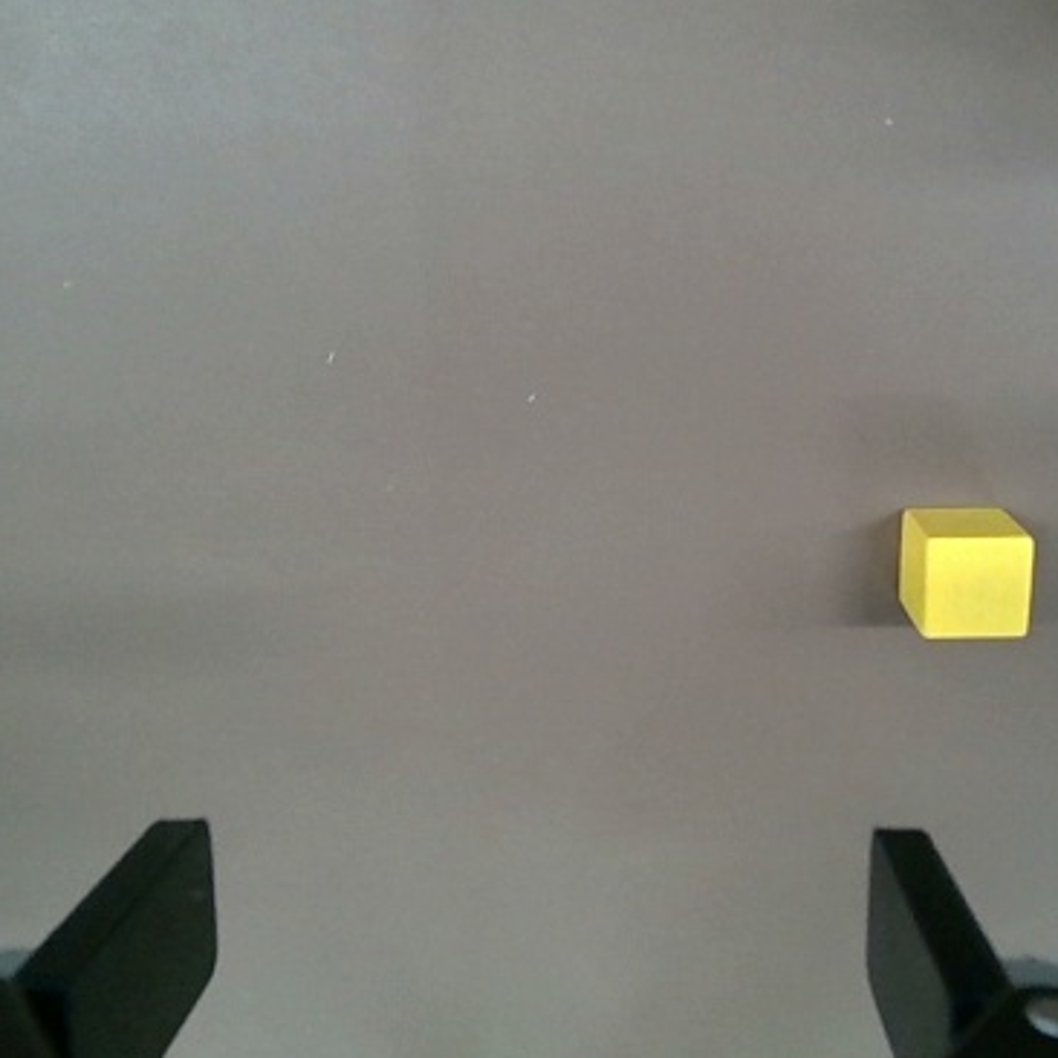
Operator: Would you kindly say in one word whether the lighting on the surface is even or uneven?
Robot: Uneven
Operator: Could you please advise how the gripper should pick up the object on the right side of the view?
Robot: Please centre the open fingers over it, then close them gently on two opposite flat sides before lifting.
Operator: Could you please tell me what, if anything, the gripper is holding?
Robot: Nothing; it's empty.
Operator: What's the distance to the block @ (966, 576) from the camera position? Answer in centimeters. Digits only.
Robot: 51
